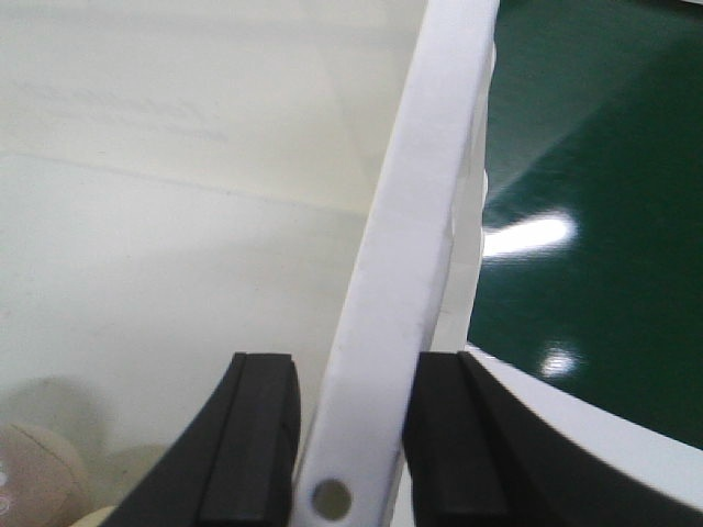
[request] What is the true 3D distance from the surface at (480, 36) to the surface at (355, 209), in cm? A rough figure will do. Number only.
[reply] 24
[request] Give me the depth of the surface at (143, 377). I need it in cm. A rough figure will do. Number only.
[reply] 34
[request] Compared with the surface at (449, 367), is the surface at (215, 357) closer to the camera? (Y/N)
[reply] N
[request] I want to know how far the surface at (71, 198) is from the surface at (143, 377). I need it in cm. A rough figure will do. Number only.
[reply] 15
[request] Can you tell how far the surface at (71, 198) is from the camera, in cm? A rough figure will do. Number only.
[reply] 40
[request] Can you tell me which is farther away, the surface at (57, 136) or the surface at (480, 36)?
[reply] surface at (57, 136)
[request] What distance separates the surface at (355, 209) from the camera, in cm? A rough figure will do. Number only.
[reply] 37
